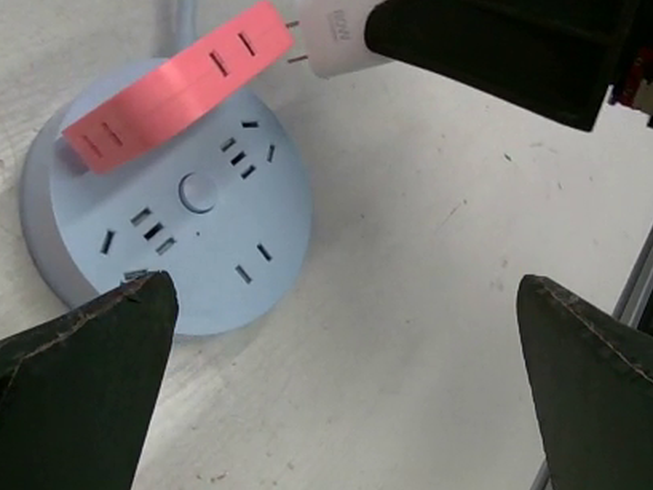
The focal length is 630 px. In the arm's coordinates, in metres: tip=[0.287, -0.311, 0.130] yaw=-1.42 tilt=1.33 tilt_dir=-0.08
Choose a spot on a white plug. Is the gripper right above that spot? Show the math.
White plug: at (334, 11)
Spot straight below the gripper: (140, 342)
Error right in the picture ≈ 0.013 m
Error up in the picture ≈ 0.100 m
Picture right, in the arm's axes = (cos(yaw), sin(yaw)) = (cos(-1.42), sin(-1.42)) = (0.150, -0.989)
Picture up, in the arm's axes = (-sin(yaw), cos(yaw)) = (0.989, 0.150)
Move = error right × picture right + error up × picture up = 0.013 × (0.150, -0.989) + 0.100 × (0.989, 0.150) = (0.101, 0.002) m
Goal = tip + move = (0.287, -0.311) + (0.101, 0.002) = (0.388, -0.309) m
Distance to move = √(0.101² + 0.002²) = 0.101 m
Lined up (within 0.02 m)? 0.101 ≥ 0.02, so no
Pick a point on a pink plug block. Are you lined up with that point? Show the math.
Pink plug block: at (146, 115)
Spot straight below the gripper: (140, 342)
Error right in the picture ≈ -0.041 m
Error up in the picture ≈ 0.043 m
Picture right, in the arm's axes = (cos(yaw), sin(yaw)) = (cos(-1.42), sin(-1.42)) = (0.150, -0.989)
Picture up, in the arm's axes = (-sin(yaw), cos(yaw)) = (0.989, 0.150)
Move = error right × picture right + error up × picture up = -0.041 × (0.150, -0.989) + 0.043 × (0.989, 0.150) = (0.036, 0.047) m
Goal = tip + move = (0.287, -0.311) + (0.036, 0.047) = (0.323, -0.264) m
Distance to move = √(0.036² + 0.047²) = 0.059 m
Lined up (within 0.02 m)? 0.059 ≥ 0.02, so no
